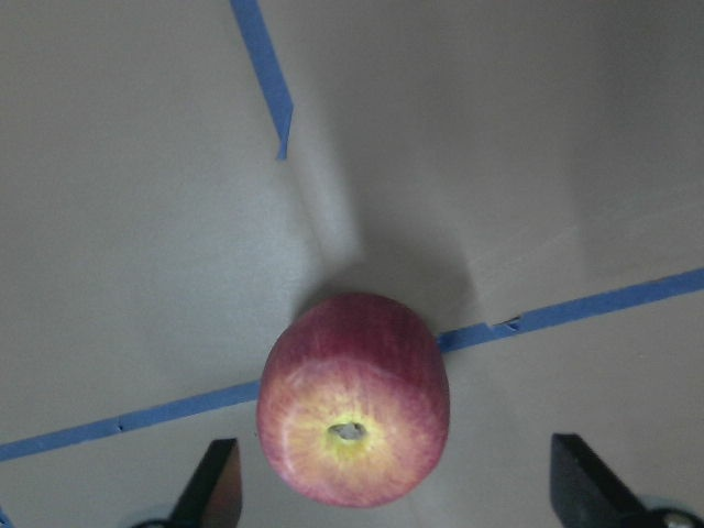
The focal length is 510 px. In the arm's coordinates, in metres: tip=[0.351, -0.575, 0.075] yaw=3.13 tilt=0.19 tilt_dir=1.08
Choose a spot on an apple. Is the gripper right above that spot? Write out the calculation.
Apple: pixel (353, 406)
Going straight down, the gripper lands at: (392, 420)
Offset right in the picture ≈ -0.013 m
Offset up in the picture ≈ 0.004 m
Picture right, in the arm's axes = (cos(yaw), sin(yaw)) = (cos(3.13), sin(3.13)) = (-1.000, 0.012)
Picture up, in the arm's axes = (-sin(yaw), cos(yaw)) = (-0.012, -1.000)
Move = offset right × picture right + offset up × picture up = -0.013 × (-1.000, 0.012) + 0.004 × (-0.012, -1.000) = (0.013, -0.004) m
Target = tip + move = (0.351, -0.575) + (0.013, -0.004) = (0.364, -0.579) m
Length of the move = √(0.013² + (-0.004)²) = 0.014 m
Lined up (within 0.02 m)? 0.014 < 0.02, so yes
